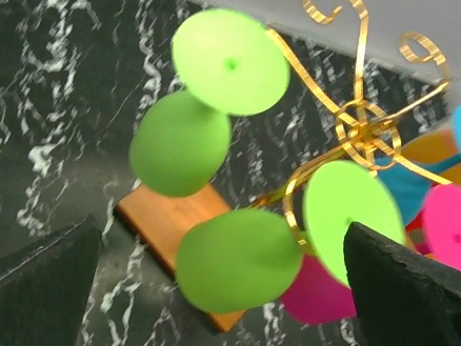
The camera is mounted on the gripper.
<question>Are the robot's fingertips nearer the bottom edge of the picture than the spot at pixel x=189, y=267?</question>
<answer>no</answer>
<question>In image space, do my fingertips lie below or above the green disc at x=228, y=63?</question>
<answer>below</answer>
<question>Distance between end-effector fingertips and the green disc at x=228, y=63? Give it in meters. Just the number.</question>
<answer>0.139</answer>
